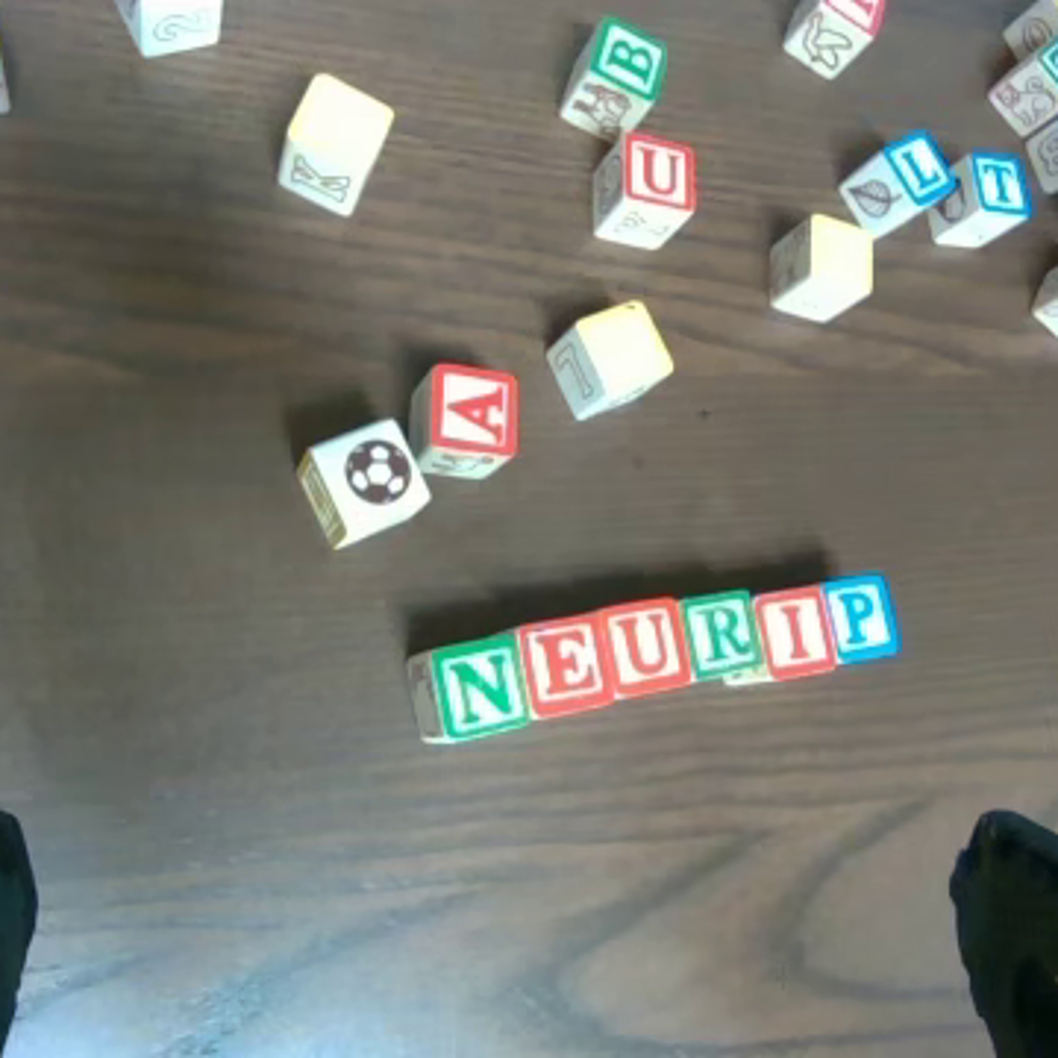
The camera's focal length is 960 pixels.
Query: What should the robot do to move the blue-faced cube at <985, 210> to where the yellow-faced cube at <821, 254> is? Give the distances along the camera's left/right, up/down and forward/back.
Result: left by 8.8 cm / down by 3.2 cm / back by 3.9 cm
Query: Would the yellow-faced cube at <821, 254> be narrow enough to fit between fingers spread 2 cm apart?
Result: nope
